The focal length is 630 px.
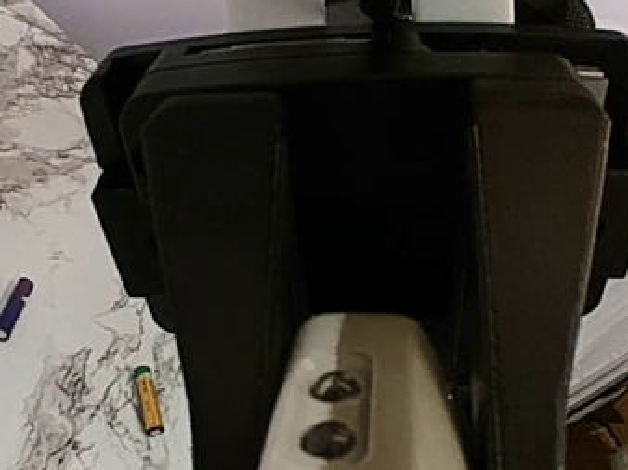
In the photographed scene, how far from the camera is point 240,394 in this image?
0.214 ft

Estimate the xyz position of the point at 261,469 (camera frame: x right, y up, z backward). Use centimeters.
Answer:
(-0.6, -2.3, -6.0)

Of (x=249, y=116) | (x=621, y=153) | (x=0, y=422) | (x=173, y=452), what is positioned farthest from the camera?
(x=173, y=452)

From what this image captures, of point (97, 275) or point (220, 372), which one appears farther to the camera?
point (97, 275)

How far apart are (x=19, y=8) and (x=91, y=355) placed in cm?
37.0

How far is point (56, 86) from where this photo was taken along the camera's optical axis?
0.494 metres

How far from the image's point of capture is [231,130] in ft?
0.269

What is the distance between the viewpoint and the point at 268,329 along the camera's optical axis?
0.226 feet

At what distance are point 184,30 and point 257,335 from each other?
0.569 metres

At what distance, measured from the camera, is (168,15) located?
1.907 feet

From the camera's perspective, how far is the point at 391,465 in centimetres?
5.8

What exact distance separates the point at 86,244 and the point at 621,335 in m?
0.607

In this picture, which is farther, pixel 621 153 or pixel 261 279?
pixel 621 153

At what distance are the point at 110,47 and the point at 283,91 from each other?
0.576 m

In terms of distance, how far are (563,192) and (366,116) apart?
3.0cm

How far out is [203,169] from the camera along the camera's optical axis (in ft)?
0.262

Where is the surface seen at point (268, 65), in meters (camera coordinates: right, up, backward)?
(-0.007, 0.025, -0.091)

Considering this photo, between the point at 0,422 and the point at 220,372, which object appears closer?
the point at 220,372

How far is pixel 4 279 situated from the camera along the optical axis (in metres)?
0.329

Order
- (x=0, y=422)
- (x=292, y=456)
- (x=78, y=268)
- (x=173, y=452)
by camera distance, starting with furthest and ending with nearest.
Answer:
(x=78, y=268) > (x=173, y=452) > (x=0, y=422) > (x=292, y=456)

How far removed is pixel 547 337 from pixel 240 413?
0.115 ft

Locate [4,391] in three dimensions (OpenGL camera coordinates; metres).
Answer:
(-0.156, -0.073, -0.282)

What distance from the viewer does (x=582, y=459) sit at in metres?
1.902
